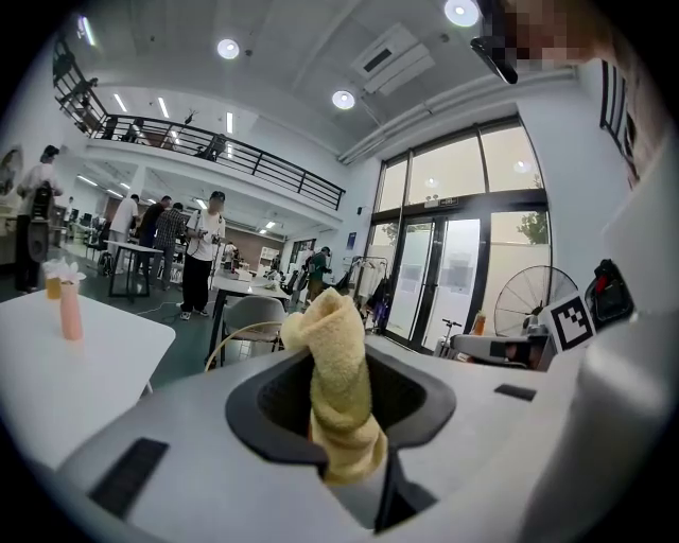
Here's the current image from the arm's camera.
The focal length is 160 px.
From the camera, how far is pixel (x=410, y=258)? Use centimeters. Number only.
304.3
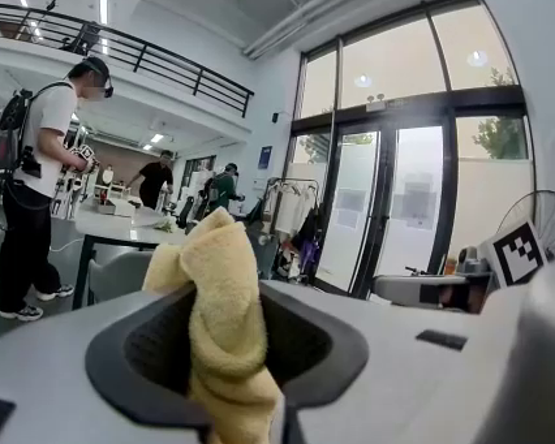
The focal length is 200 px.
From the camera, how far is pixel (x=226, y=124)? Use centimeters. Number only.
377.7
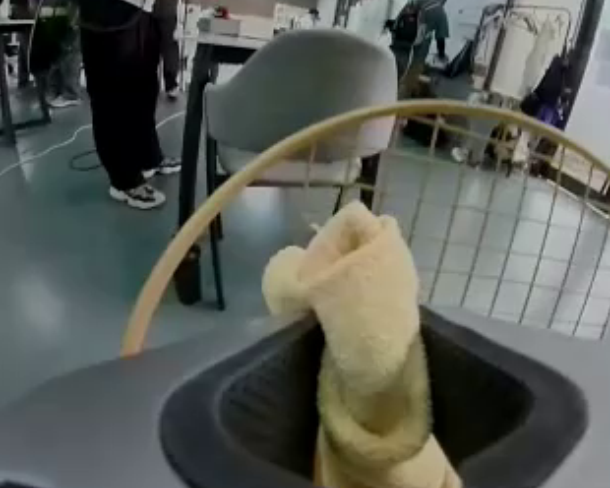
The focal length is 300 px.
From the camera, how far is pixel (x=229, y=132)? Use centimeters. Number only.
58.7
